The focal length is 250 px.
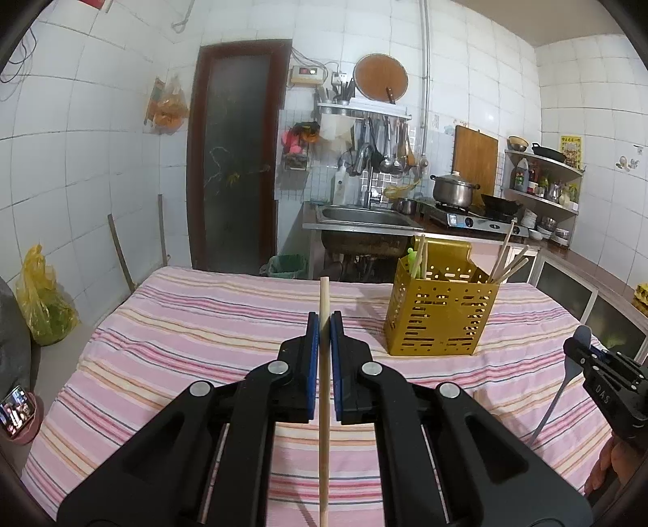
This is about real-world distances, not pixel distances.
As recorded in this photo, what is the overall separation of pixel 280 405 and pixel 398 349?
32.4 cm

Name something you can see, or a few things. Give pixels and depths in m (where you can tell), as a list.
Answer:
- sink (365,219)
- spoon (567,377)
- yellow perforated utensil holder (440,314): 0.320 m
- wooden chopstick (324,389): 0.107 m
- pink striped cloth (211,324): 0.363 m

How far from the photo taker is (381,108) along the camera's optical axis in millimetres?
1339

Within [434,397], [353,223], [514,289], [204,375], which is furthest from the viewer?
[353,223]

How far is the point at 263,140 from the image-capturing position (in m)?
1.429

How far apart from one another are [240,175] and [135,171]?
715 mm

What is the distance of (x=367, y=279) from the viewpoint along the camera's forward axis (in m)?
1.534

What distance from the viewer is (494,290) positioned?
0.304 meters

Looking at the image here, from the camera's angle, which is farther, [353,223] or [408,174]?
[408,174]

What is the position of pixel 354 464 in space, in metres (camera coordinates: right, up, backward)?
(0.030, -0.202, -0.183)

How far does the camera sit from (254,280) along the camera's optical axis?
523 mm

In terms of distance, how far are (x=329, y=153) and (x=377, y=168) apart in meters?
0.317

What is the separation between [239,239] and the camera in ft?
5.512

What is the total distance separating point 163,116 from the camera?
1.179 meters

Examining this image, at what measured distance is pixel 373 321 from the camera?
1.383ft

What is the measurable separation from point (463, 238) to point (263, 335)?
3.650 ft

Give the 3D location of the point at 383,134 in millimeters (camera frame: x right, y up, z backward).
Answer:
(367, 770, -1390)

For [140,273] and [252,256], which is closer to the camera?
[140,273]
